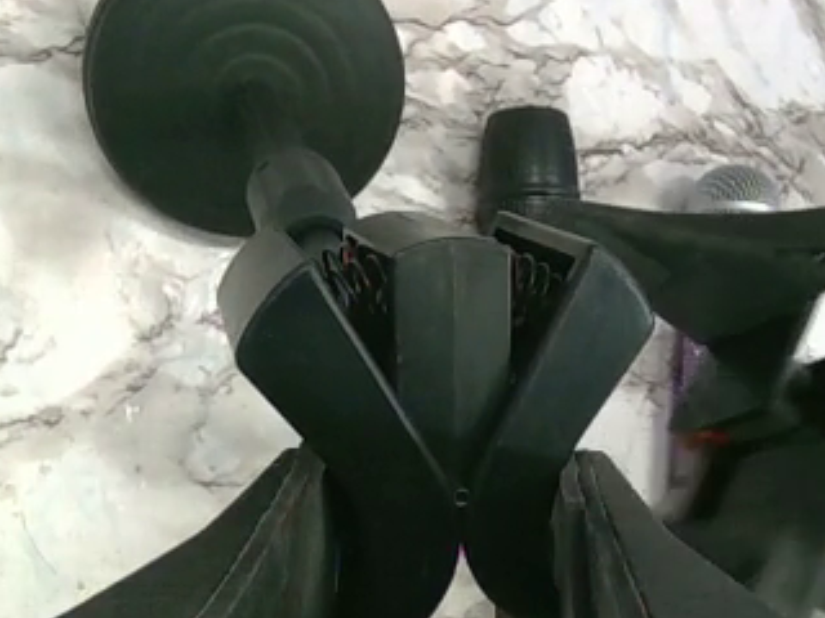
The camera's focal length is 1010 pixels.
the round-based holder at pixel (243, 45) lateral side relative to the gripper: left
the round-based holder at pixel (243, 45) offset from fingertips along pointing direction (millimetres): 213
